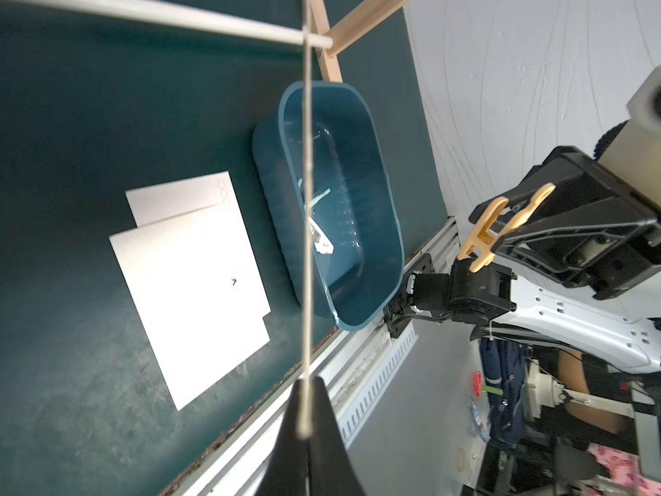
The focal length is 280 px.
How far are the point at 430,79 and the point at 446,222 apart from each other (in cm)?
32.0

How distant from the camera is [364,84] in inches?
18.00

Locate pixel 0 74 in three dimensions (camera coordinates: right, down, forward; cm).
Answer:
(-20.1, -9.9, 14.8)

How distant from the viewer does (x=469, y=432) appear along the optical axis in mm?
708

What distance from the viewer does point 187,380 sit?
0.739 ft

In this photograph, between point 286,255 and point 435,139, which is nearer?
point 286,255

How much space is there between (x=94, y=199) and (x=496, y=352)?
0.931 meters

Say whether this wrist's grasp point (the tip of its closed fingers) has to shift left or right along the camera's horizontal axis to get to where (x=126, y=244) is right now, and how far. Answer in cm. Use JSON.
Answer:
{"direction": "left", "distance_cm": 14.5}

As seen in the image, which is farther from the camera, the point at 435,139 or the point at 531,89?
the point at 435,139

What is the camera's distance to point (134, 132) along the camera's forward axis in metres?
0.201

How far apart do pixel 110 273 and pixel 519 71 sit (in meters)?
0.750

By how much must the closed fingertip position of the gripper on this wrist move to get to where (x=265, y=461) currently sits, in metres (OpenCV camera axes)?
(-0.057, 0.151, 0.180)

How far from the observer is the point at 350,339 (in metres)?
0.392

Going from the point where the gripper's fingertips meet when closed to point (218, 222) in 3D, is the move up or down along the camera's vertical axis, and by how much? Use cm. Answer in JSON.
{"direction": "up", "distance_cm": 7.0}

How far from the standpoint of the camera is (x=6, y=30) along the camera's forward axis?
150mm

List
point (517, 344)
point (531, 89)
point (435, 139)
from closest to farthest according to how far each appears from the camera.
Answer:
point (531, 89) → point (435, 139) → point (517, 344)

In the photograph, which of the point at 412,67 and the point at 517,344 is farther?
the point at 517,344

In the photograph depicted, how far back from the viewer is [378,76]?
0.493m

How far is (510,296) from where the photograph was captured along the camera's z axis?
1.418 feet

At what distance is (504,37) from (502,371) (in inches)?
30.28

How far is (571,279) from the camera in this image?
238mm

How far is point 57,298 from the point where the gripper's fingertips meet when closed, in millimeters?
184

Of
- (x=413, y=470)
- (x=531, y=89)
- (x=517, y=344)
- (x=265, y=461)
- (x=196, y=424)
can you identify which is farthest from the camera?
(x=517, y=344)

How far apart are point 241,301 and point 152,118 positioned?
168 millimetres

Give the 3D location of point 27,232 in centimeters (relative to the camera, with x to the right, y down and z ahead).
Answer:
(-18.9, -0.9, 15.5)

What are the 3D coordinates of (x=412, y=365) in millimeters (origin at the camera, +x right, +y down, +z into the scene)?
(142, 195, 516)

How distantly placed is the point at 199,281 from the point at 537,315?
0.462 m
